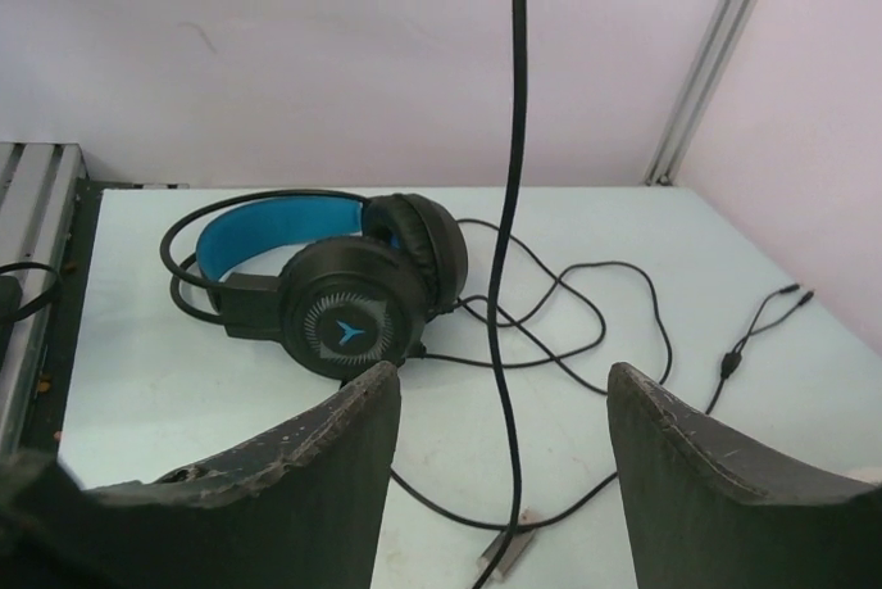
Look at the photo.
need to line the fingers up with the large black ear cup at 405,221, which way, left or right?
Left

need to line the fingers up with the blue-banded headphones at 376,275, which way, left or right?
Left

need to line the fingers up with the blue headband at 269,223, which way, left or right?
Left

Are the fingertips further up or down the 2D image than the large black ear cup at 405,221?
Down

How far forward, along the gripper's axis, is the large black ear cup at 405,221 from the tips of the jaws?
21.9 cm

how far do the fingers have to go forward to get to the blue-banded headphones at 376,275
15.2 cm

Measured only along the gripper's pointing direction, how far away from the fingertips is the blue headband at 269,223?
27.1 cm

